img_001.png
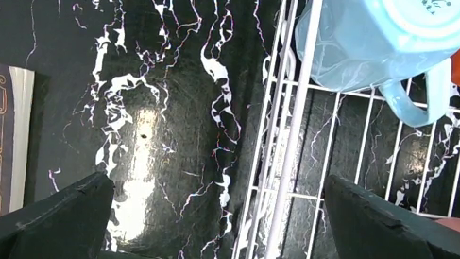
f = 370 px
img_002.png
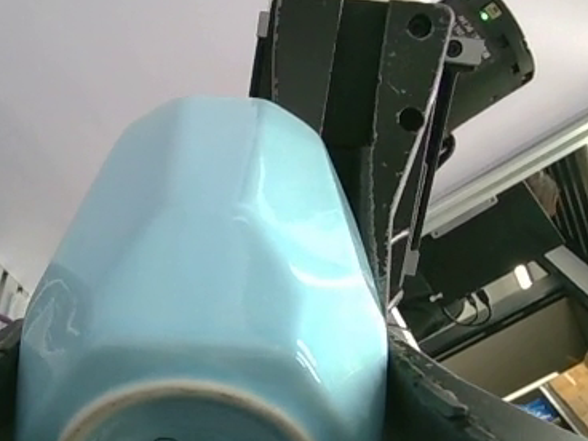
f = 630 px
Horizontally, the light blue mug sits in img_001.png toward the right.
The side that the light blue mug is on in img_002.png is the left.
